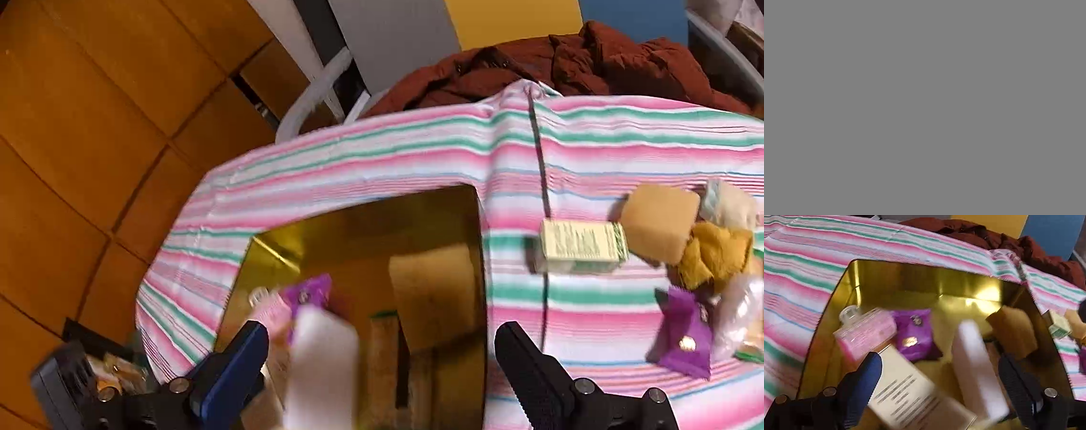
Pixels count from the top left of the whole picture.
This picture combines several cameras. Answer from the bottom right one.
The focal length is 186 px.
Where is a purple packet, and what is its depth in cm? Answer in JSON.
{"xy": [915, 335], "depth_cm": 20.3}
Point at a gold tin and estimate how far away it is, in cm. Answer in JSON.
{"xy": [871, 279], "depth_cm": 26.3}
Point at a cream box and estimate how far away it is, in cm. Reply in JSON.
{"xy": [919, 406], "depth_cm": 12.3}
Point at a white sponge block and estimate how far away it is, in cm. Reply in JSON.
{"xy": [979, 364], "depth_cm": 15.0}
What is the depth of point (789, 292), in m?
0.23
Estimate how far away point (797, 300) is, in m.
0.22
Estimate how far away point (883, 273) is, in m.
0.26
